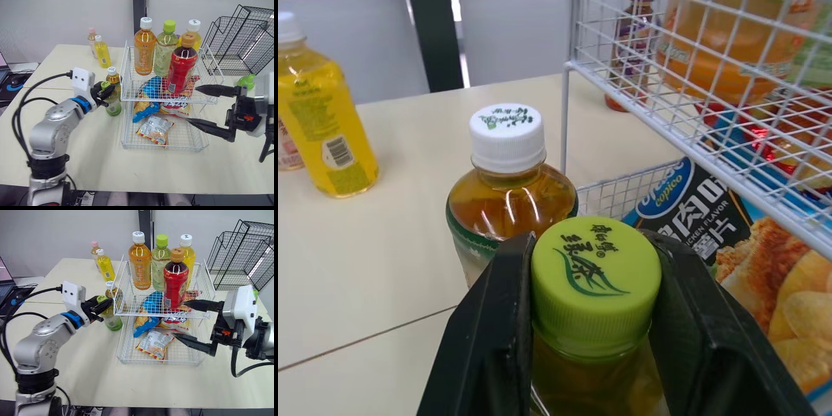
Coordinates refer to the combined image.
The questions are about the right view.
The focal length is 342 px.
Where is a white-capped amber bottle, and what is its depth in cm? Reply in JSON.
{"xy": [507, 194], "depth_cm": 14.1}
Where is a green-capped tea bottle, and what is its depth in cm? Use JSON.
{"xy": [595, 278], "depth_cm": 7.5}
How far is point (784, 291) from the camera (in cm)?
15.9
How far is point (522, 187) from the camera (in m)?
0.142
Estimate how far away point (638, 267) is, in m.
0.078
